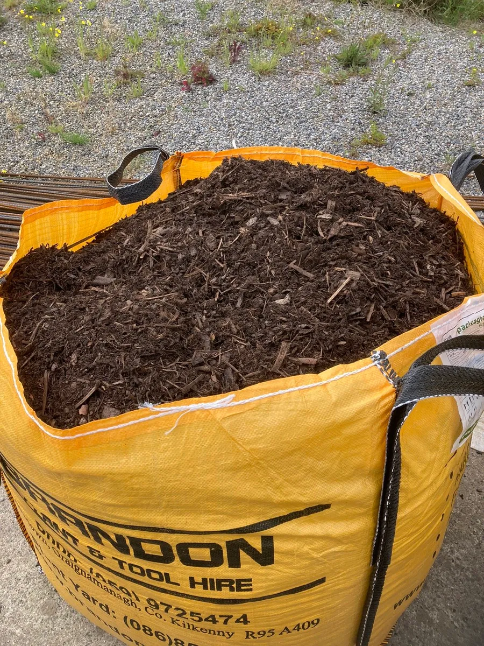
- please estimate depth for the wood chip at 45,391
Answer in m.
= 1.83
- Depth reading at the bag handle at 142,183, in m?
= 2.43
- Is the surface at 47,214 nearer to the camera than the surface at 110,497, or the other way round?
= surface at 110,497
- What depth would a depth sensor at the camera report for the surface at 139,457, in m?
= 1.66
